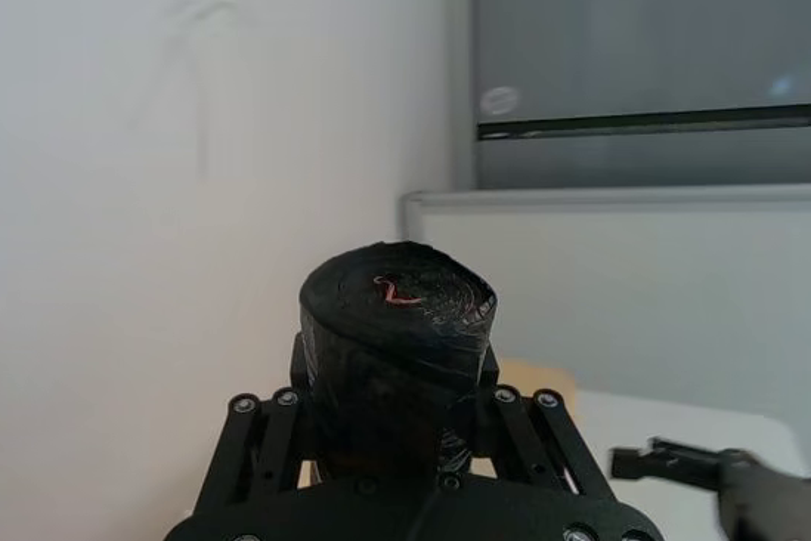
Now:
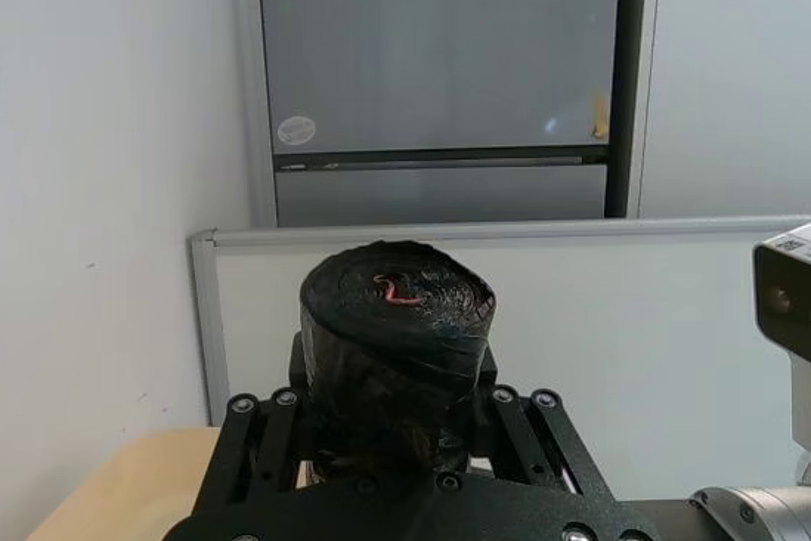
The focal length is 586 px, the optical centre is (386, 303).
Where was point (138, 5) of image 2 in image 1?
out of view
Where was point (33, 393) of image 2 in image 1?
[287, 311]
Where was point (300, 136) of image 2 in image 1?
[503, 106]
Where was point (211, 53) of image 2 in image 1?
[428, 32]
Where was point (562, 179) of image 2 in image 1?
[785, 142]
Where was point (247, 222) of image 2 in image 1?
[450, 187]
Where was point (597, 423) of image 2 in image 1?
[803, 401]
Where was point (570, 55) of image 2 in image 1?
[808, 3]
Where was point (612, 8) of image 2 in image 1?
out of view
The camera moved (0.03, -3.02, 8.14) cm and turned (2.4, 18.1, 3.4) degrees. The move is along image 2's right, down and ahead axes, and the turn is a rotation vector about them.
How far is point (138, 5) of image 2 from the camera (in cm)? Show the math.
In image 1: out of view, so can't triangulate
Estimated depth ~ 65.5 cm
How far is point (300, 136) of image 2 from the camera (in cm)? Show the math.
In image 1: (503, 106)
Lens distortion: small
With the camera's turn undone = (503, 106) rotated by (-2.4, -18.1, -3.4) degrees = (305, 134)
Shift in x = 305 - 300 = 5 px, too small to triangulate
Estimated depth ~ 103.4 cm
